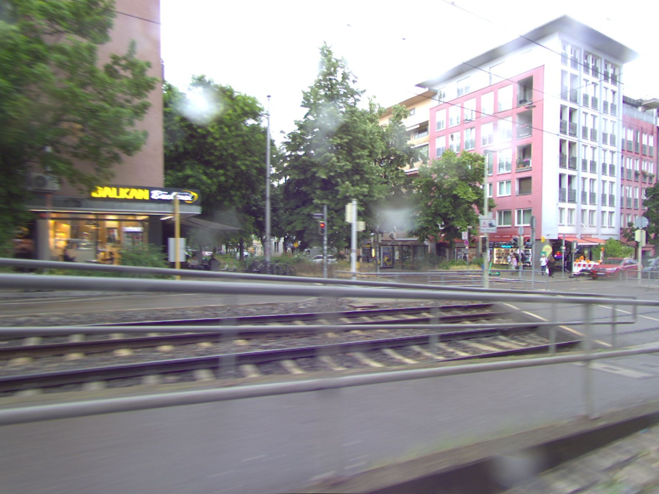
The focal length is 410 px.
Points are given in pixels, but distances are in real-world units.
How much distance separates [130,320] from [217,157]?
55.2ft

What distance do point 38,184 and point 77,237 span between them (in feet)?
10.6

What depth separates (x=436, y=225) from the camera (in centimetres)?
3949

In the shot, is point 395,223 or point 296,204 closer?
point 296,204

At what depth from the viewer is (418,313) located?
1146cm

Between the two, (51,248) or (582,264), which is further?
(582,264)

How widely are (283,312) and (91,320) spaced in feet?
14.1

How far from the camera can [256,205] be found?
122 feet

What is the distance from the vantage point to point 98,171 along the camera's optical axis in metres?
14.5

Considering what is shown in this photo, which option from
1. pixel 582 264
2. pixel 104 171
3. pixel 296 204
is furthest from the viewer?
pixel 582 264

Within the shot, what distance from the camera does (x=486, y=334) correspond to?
29.2 feet

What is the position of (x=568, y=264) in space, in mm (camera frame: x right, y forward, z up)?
(20121, 34619, -1409)

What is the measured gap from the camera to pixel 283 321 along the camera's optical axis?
9454mm

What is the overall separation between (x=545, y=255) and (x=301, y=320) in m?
30.3

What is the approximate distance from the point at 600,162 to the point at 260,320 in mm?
44098

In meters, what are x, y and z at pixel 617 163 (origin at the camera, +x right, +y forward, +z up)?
(30.72, 44.03, 8.53)

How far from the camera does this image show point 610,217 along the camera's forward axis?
4229 cm

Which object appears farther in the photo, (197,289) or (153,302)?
(197,289)

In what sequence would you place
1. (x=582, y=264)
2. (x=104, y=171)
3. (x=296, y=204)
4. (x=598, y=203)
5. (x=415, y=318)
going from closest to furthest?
(x=415, y=318), (x=104, y=171), (x=296, y=204), (x=582, y=264), (x=598, y=203)

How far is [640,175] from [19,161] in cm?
5668

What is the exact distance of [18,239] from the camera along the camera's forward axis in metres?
16.4

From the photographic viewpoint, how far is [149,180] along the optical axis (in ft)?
60.9

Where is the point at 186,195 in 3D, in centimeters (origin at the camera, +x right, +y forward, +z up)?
(-656, 1848, 226)
